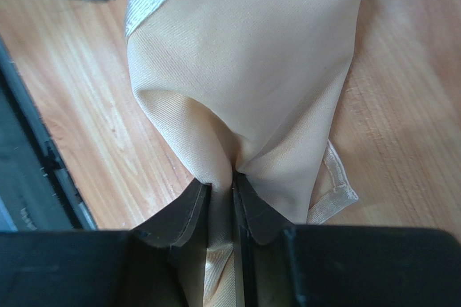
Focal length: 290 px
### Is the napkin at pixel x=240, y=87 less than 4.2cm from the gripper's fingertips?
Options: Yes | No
No

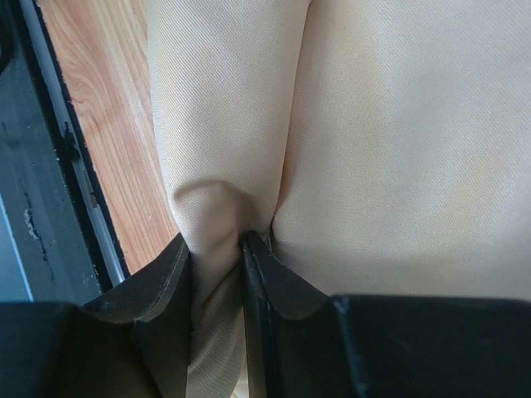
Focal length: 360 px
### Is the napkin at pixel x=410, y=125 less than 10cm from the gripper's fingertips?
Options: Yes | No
Yes

